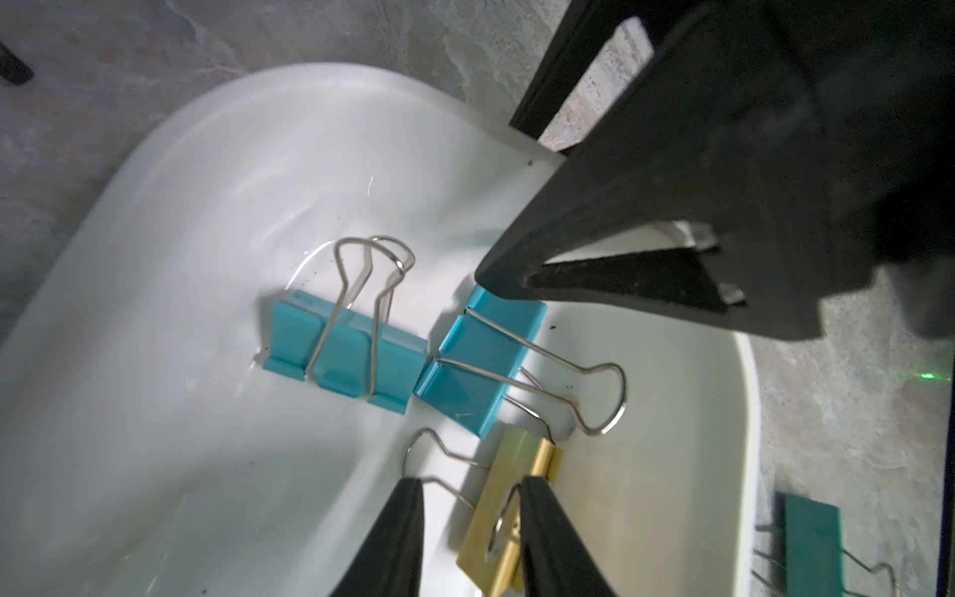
Right or left: which way to slide the gripper toward the teal binder clip seen at 336,345?
Answer: left
Measure how far the teal binder clip seen at 336,345 sits above or below the gripper's centerline in the wrist view.
Answer: up: 2.7cm
Distance the end effector must still advance to draw even with the teal binder clip seen at 336,345?
Answer: ~3.1cm
